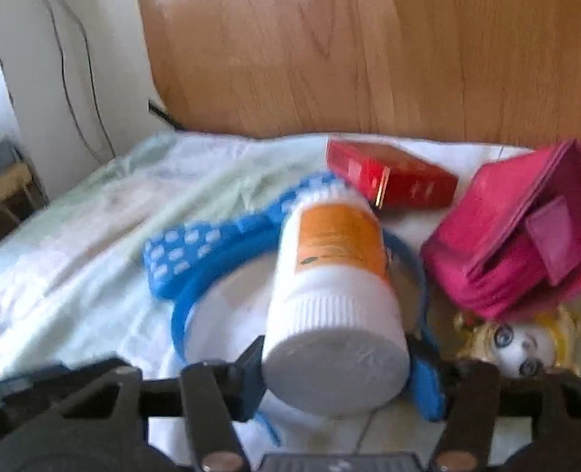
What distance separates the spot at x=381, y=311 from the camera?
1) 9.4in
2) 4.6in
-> 2)
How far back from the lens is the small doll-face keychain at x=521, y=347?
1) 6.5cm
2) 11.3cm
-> 2)
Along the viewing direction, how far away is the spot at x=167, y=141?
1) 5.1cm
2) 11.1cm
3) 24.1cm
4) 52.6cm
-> 4)
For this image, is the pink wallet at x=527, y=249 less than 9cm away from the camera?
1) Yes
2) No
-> 2)
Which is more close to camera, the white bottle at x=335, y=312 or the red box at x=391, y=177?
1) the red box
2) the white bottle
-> 2)
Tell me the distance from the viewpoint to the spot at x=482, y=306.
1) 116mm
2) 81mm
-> 1)
